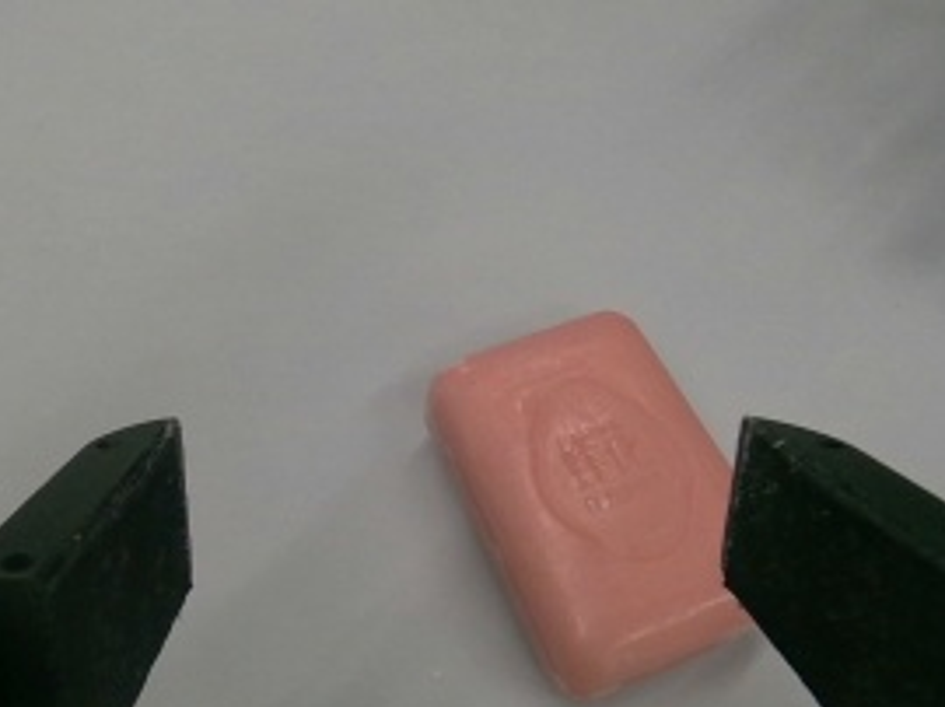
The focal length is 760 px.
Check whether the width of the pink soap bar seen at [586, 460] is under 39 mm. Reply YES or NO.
NO

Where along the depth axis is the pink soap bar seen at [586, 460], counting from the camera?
158 mm

